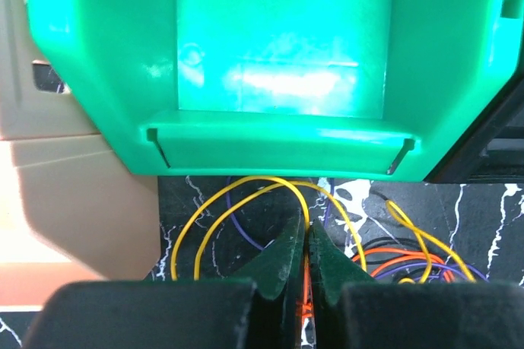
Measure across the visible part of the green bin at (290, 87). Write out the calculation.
Actual size ≈ 11.9 cm
Edge pixels: (71, 90), (500, 90)
Size in the image = 500 − 71 = 429 px
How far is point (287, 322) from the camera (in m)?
0.061
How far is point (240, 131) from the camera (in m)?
0.116
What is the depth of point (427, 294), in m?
0.033
